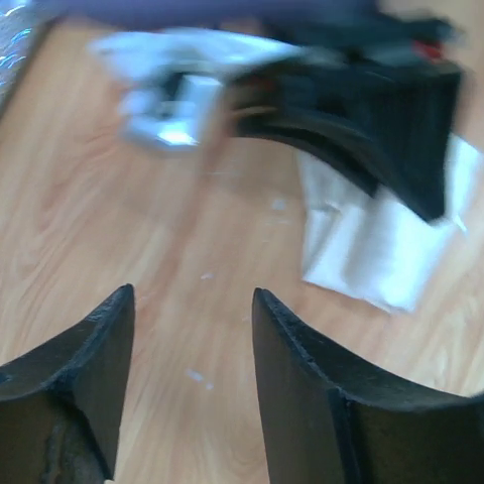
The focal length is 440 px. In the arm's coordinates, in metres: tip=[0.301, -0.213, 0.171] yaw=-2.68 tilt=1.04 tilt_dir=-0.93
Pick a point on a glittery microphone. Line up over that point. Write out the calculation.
Glittery microphone: pixel (15, 22)
Where the gripper would land: (258, 299)
Gap right in the picture ≈ -0.174 m
Gap up in the picture ≈ 0.204 m
Picture right, in the arm's axes = (cos(yaw), sin(yaw)) = (cos(-2.68), sin(-2.68)) = (-0.895, -0.445)
Picture up, in the arm's axes = (-sin(yaw), cos(yaw)) = (0.445, -0.895)
Move = gap right * picture right + gap up * picture up = -0.174 * (-0.895, -0.445) + 0.204 * (0.445, -0.895) = (0.247, -0.105) m
Goal = tip + move = (0.301, -0.213) + (0.247, -0.105) = (0.548, -0.318) m
Length of the move = sqrt(0.247^2 + (-0.105)^2) = 0.268 m
Already lined up (within 0.02 m)? 0.268 >= 0.02, so no
